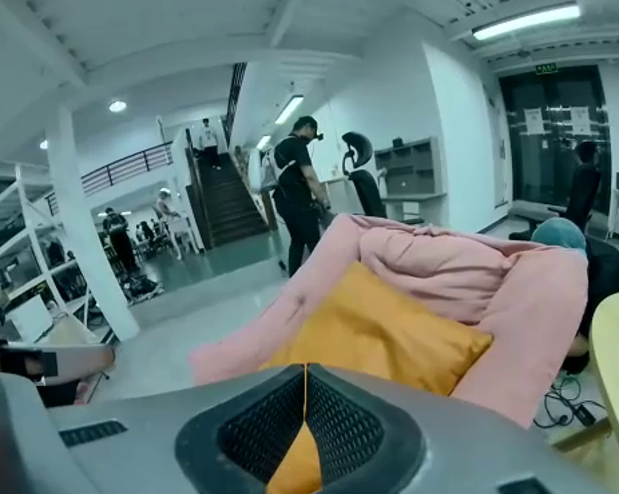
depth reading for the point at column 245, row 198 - 4.69 metres
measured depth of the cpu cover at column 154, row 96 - no cpu cover visible
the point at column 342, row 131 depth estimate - 3.02 metres
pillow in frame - yes
